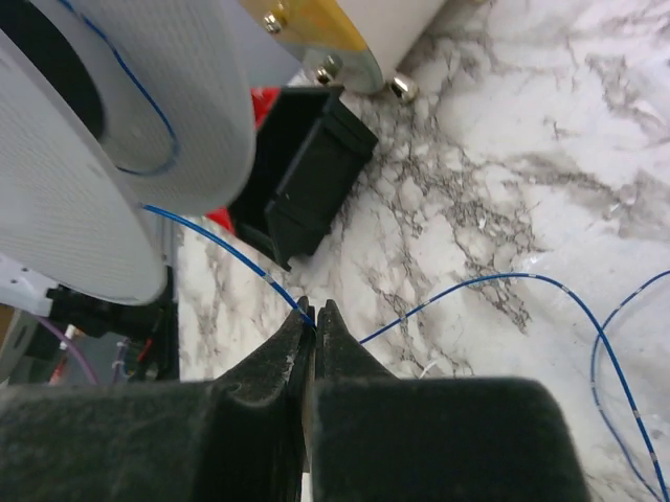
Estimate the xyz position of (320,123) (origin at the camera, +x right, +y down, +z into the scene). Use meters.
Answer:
(-0.016, -0.122, 0.385)

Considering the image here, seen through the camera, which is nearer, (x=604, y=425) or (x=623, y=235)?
(x=604, y=425)

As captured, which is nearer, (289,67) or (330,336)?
(330,336)

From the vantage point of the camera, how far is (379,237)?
1.261ft

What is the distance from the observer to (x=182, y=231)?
70.6 cm

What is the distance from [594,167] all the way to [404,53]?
225 mm

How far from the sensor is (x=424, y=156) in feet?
1.273

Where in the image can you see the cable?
(229, 248)

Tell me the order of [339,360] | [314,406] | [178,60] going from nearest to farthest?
[314,406], [339,360], [178,60]

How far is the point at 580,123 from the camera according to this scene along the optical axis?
29.5cm

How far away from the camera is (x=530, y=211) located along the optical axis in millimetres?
294

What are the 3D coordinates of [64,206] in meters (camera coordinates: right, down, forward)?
(-0.083, -0.014, 0.123)

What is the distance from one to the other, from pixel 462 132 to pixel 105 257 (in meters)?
0.317

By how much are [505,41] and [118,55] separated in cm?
35.2

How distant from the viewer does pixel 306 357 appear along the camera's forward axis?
9.1 cm

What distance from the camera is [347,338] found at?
0.102 meters

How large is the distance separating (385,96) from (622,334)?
34.9cm

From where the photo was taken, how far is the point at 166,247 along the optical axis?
28.51 inches
